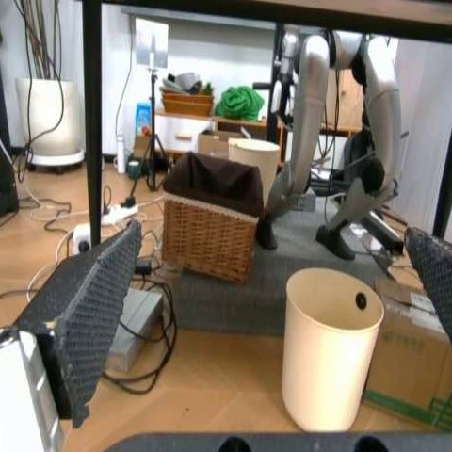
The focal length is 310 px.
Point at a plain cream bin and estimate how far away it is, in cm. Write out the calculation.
Pixel: (330, 345)
Endpoints: (284, 348), (372, 352)
Apparent size = √((372 - 284)² + (352 - 348)²) = 88 px
True size ≈ 19.8 cm
Distance = focal length × true size / apparent size = 310 × 19.8 / 88 = 69.8 cm
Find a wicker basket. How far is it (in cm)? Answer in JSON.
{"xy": [210, 227], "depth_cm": 98.5}
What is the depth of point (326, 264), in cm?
121.2
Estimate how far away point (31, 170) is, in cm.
228.1
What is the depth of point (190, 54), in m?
2.501
